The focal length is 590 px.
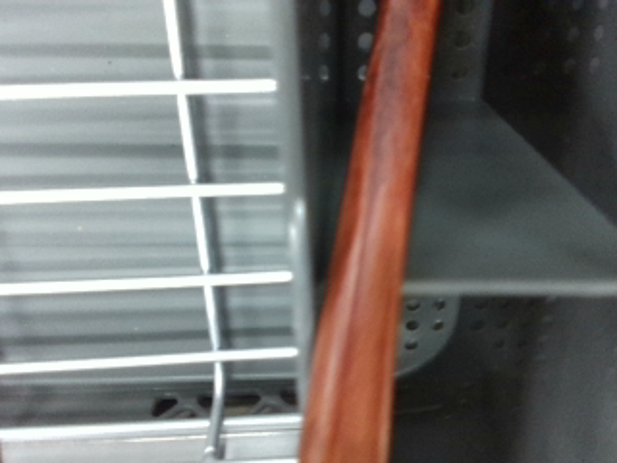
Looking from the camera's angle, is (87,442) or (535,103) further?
(87,442)

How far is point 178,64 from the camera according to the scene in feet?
0.517

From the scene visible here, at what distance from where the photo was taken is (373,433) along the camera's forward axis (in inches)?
2.58

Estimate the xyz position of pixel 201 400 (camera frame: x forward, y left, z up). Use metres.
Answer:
(0.213, 0.042, -0.061)

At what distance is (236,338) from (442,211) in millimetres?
135

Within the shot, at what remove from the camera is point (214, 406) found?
199 millimetres

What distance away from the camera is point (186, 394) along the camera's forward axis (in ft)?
0.706

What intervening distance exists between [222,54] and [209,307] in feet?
0.263

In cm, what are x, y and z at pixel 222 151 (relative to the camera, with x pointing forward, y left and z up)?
(17.9, 2.9, 2.4)

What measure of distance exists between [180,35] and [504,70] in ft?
0.278

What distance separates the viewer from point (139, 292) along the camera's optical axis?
0.205 meters

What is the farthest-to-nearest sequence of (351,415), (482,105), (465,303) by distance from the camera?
(465,303) → (482,105) → (351,415)

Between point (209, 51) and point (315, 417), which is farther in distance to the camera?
point (209, 51)

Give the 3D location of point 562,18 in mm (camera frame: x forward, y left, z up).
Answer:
(146, -60, 52)

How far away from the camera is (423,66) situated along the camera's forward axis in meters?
0.077

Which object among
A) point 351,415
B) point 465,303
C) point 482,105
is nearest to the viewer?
point 351,415

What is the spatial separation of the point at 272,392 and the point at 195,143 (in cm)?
9.5

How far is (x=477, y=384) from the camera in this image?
172 mm

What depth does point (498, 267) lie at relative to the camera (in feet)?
0.262

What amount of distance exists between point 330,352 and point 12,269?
0.169 metres

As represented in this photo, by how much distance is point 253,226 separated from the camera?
19.2 cm

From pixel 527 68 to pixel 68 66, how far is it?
0.126 metres

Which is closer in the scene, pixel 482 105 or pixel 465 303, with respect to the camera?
pixel 482 105
